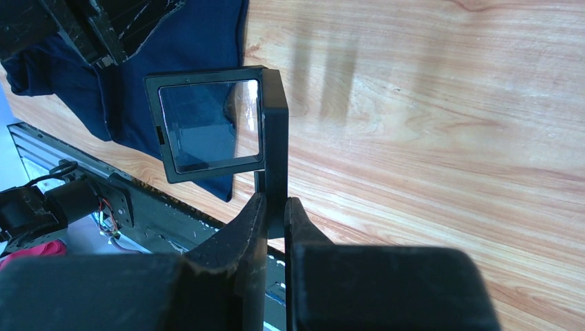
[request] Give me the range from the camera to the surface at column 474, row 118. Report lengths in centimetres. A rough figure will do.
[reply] 18 cm
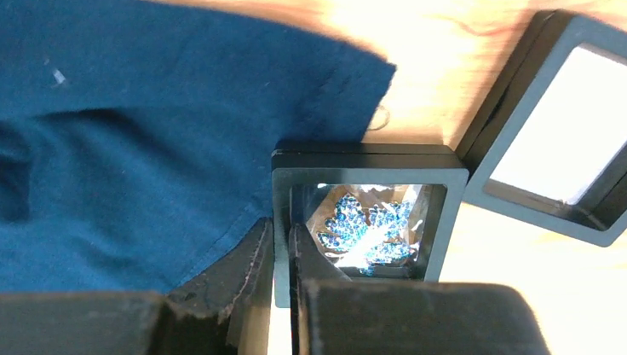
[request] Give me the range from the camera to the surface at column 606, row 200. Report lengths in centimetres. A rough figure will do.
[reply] 15 cm
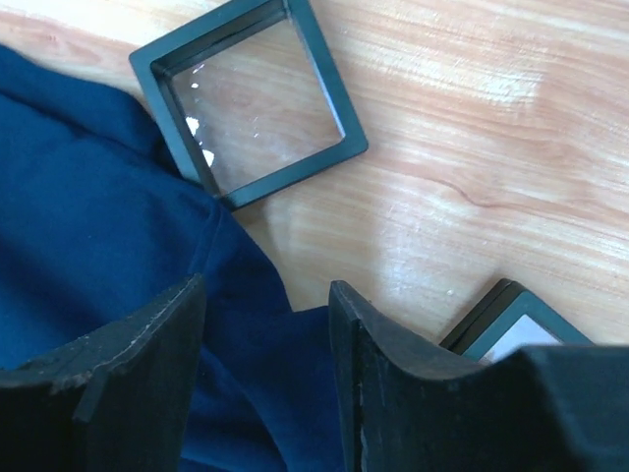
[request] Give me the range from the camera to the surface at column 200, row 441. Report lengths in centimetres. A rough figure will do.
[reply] 16 cm
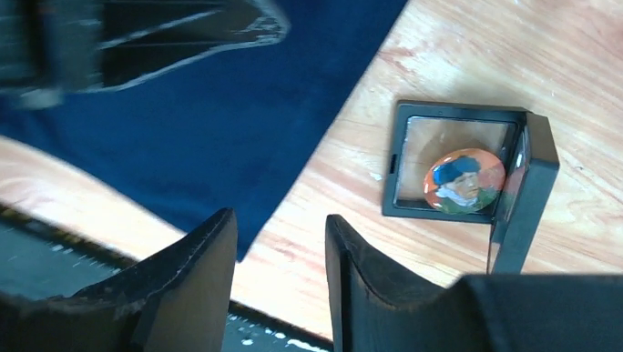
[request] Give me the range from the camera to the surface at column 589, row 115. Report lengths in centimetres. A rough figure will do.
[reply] 21 cm
